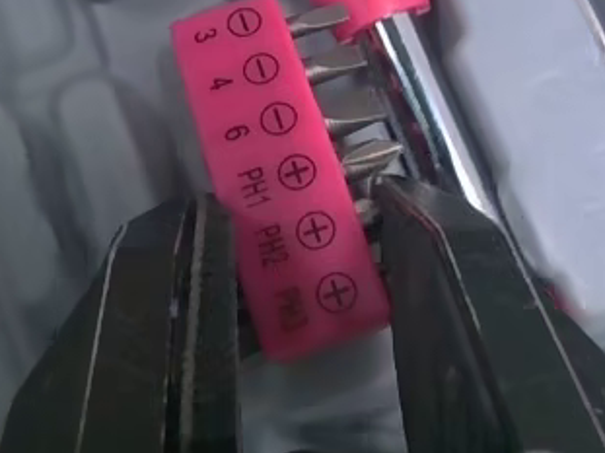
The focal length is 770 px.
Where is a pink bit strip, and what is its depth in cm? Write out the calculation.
Pixel: (253, 105)
Edges: (222, 7), (330, 342)
Size in pixels = √((330 − 222)² + (342 − 7)²) = 352 px
Physical size ≈ 4.4 cm
Distance from the camera = focal length × physical size / size in pixels = 770 × 4.4 / 352 = 9.6 cm
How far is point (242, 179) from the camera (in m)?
0.096
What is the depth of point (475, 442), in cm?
6.2
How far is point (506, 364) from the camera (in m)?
0.062
